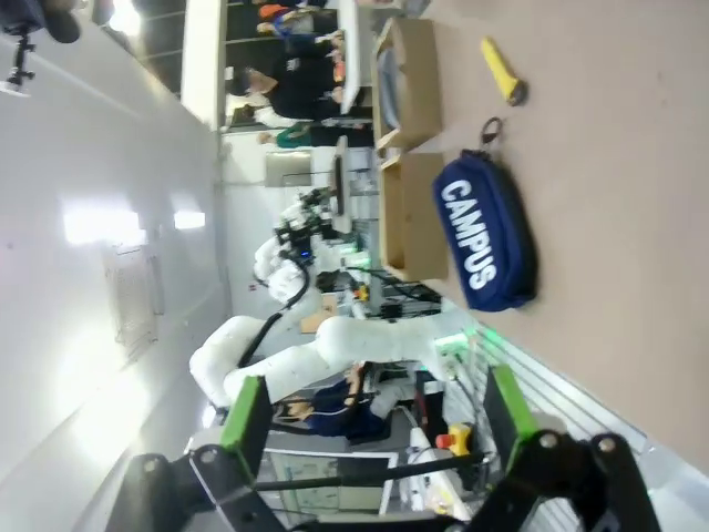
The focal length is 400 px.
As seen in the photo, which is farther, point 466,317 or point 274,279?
point 274,279

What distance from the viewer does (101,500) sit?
1898mm

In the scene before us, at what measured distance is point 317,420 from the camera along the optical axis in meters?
2.562

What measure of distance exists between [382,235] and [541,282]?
0.537 m

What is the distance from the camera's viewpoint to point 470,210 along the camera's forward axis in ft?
1.635

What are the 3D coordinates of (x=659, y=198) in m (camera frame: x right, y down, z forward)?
(0.235, -0.057, 0.239)

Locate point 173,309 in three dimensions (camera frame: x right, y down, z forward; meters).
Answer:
(-1.880, 0.377, 3.815)

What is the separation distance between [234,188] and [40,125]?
4.371 m

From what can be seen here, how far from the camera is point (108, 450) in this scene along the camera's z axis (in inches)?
84.57

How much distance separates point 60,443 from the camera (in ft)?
5.469

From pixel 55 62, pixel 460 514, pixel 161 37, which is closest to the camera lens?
pixel 460 514

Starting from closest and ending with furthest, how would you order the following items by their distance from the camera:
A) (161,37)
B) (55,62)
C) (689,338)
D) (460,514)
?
1. (689,338)
2. (460,514)
3. (55,62)
4. (161,37)

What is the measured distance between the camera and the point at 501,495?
79 millimetres

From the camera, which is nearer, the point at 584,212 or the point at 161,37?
the point at 584,212

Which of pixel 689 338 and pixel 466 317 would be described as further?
pixel 466 317

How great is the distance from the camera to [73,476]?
1700 millimetres

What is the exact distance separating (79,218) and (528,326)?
104.94 inches

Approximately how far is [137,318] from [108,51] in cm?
220.3

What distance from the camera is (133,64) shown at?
2817 mm

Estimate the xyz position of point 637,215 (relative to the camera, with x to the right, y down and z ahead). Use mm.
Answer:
(232, -47, 267)

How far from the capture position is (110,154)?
8.406 feet

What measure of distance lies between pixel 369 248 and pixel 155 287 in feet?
7.129

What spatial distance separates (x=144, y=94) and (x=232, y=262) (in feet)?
11.081
